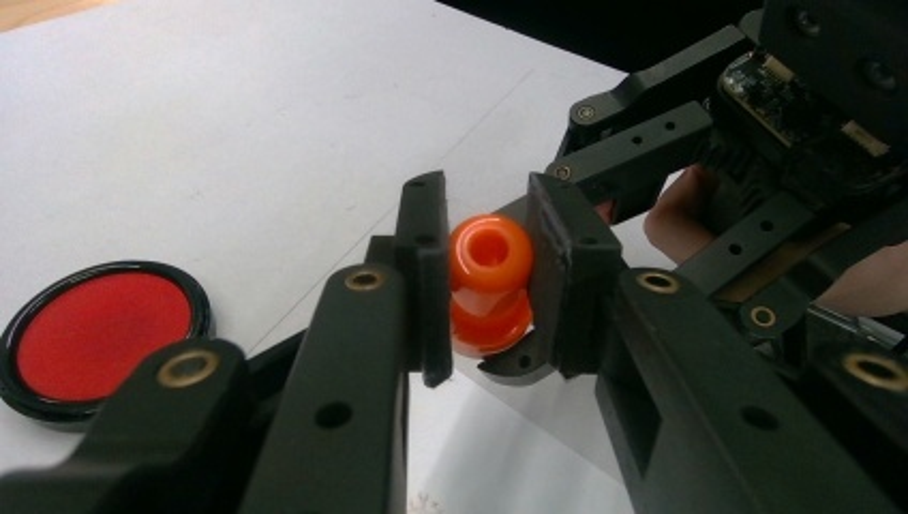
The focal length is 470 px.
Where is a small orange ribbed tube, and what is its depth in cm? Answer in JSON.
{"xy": [489, 240], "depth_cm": 10.3}
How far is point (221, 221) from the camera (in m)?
0.233
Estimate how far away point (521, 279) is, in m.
0.100
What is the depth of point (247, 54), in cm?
33.7
